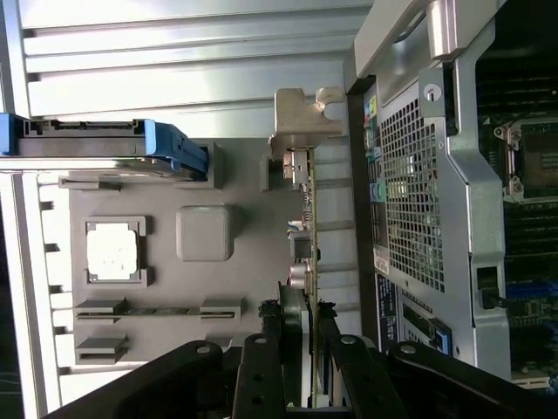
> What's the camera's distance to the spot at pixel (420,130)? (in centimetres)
19.9 centimetres from the camera.
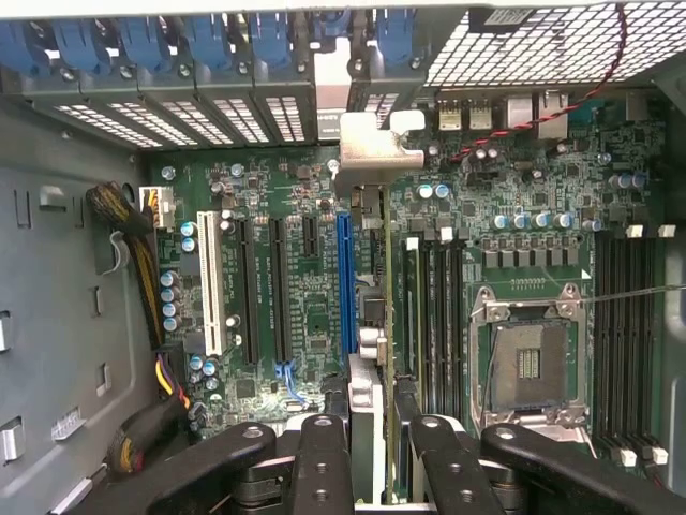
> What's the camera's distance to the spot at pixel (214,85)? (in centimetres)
14.8 centimetres from the camera.
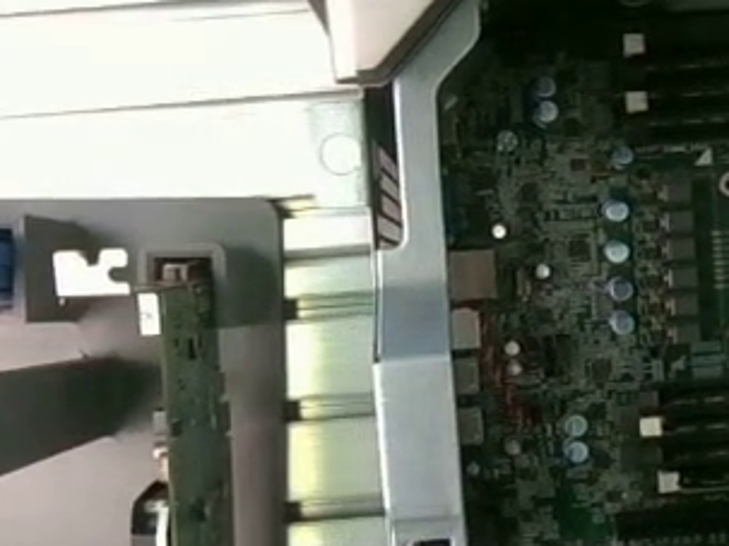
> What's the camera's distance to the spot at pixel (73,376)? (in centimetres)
34.7 centimetres from the camera.
